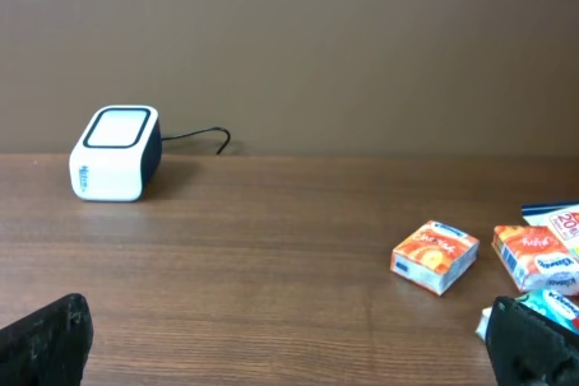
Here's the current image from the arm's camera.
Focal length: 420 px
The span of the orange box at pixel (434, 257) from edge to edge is 5.8 cm.
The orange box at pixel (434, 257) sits 36.5 cm from the camera.
